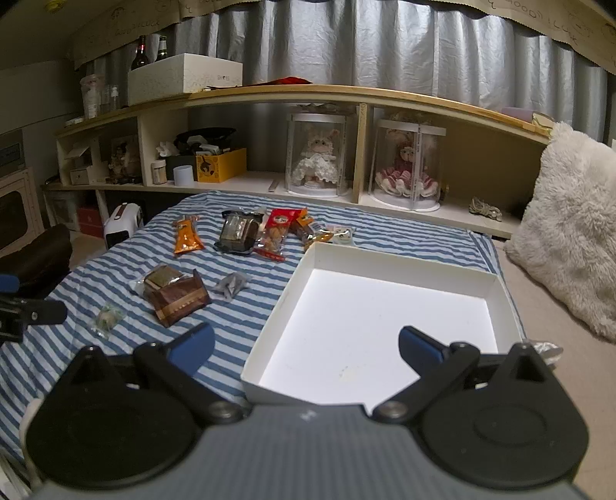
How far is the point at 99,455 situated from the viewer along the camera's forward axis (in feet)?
0.110

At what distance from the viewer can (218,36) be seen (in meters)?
0.822

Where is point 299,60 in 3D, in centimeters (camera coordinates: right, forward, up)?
(-2.9, 80.2, 68.3)

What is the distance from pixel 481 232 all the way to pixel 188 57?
0.891 metres

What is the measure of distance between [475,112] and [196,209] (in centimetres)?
68.9

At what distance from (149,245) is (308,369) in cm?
38.2

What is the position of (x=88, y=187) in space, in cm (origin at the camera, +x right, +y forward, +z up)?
(-94.6, 93.6, 31.7)

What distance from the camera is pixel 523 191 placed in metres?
0.735

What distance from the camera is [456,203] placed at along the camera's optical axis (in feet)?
2.450

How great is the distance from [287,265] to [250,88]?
45.8 cm

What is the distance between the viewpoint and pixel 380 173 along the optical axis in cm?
71.7

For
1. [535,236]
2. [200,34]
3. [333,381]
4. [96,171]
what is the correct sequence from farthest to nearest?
1. [96,171]
2. [200,34]
3. [535,236]
4. [333,381]

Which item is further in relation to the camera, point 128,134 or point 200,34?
point 128,134

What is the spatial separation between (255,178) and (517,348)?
87.9 cm

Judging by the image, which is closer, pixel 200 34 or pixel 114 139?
pixel 200 34

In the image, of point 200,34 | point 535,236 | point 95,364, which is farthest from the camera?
point 200,34

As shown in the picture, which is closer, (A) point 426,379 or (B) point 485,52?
(A) point 426,379

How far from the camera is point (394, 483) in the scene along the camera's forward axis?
36mm

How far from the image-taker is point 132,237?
0.520m

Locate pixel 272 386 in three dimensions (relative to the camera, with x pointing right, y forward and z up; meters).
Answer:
(-0.040, 0.299, -0.141)

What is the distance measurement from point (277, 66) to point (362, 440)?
106.6 cm

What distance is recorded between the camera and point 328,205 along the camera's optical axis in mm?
696

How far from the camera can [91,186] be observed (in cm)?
92.8
